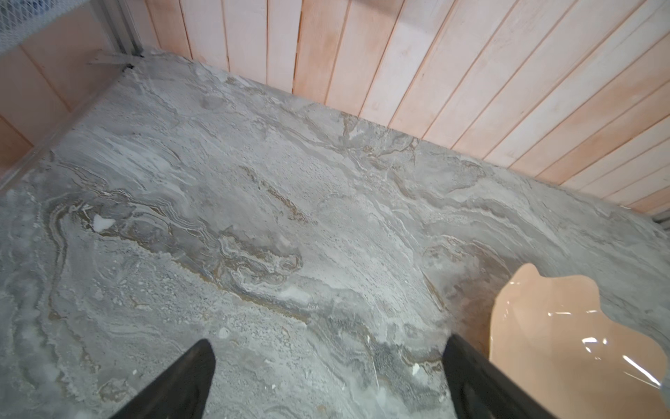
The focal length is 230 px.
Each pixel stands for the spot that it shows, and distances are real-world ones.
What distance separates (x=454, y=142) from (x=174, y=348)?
0.56m

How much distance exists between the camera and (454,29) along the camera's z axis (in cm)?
34.5

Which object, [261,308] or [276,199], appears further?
[276,199]

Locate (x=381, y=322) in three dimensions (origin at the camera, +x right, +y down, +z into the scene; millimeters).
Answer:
(65, 120, 285)

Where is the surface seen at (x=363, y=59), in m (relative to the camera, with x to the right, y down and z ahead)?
(0.059, -0.244, 0.392)

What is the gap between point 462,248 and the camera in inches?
14.33

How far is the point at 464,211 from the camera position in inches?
15.82

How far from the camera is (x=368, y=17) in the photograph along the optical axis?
1.142 feet

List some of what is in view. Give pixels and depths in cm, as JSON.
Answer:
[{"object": "salmon-pink fruit bowl", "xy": [562, 345], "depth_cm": 30.8}]

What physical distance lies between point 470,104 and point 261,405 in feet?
1.71

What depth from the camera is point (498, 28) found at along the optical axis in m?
0.34

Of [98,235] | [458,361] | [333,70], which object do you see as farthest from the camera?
[333,70]

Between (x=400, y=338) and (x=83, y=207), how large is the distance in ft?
1.28

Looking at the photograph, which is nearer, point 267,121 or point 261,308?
point 261,308

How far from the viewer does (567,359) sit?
305mm

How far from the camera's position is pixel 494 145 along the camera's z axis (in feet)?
1.59

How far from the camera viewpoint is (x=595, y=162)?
0.48 meters

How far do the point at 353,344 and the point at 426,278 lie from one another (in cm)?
13.5
